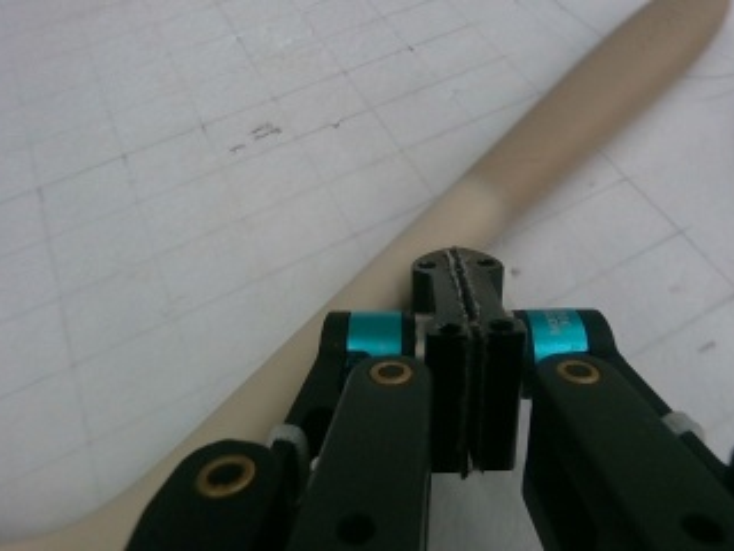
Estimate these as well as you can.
From the look of it, the surface at column 21, row 301 is 5.0 inches from the camera.
The range from the camera to the surface at column 560, row 210 is 4.9 inches.
A string stretched from the spoon handle at column 558, row 148 to the surface at column 549, row 476 would measure 3.7 inches.
The estimated depth of the spoon handle at column 558, row 148 from the camera is 5.1 inches.
